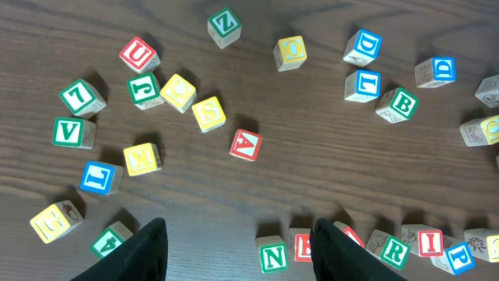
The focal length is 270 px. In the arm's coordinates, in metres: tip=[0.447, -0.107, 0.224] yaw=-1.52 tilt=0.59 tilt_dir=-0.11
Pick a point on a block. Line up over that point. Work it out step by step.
Block: at (58, 218)
Going straight down, the gripper lands at: (215, 191)
Offset right in the image ≈ -0.163 m
Offset up in the image ≈ -0.028 m
Image right, in the arm's axes = (cos(yaw), sin(yaw)) = (cos(-1.52), sin(-1.52)) = (0.051, -0.999)
Image up, in the arm's axes = (-sin(yaw), cos(yaw)) = (0.999, 0.051)
Move = offset right × image right + offset up × image up = -0.163 × (0.051, -0.999) + (-0.028) × (0.999, 0.051) = (-0.036, 0.161) m
New position = tip + move = (0.447, -0.107) + (-0.036, 0.161) = (0.411, 0.054) m
Length of the move = √((-0.036)² + 0.161²) = 0.165 m
Lined up before the move (within 0.02 m)? 0.165 ≥ 0.02, so no
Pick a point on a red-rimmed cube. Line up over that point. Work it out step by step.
Red-rimmed cube: at (139, 56)
Going straight down, the gripper lands at: (215, 191)
Offset right in the image ≈ -0.090 m
Offset up in the image ≈ 0.150 m
Image right, in the arm's axes = (cos(yaw), sin(yaw)) = (cos(-1.52), sin(-1.52)) = (0.051, -0.999)
Image up, in the arm's axes = (-sin(yaw), cos(yaw)) = (0.999, 0.051)
Move = offset right × image right + offset up × image up = -0.090 × (0.051, -0.999) + 0.150 × (0.999, 0.051) = (0.145, 0.098) m
New position = tip + move = (0.447, -0.107) + (0.145, 0.098) = (0.592, -0.009) m
Length of the move = √(0.145² + 0.098²) = 0.175 m
Lined up before the move (within 0.02 m)? 0.175 ≥ 0.02, so no
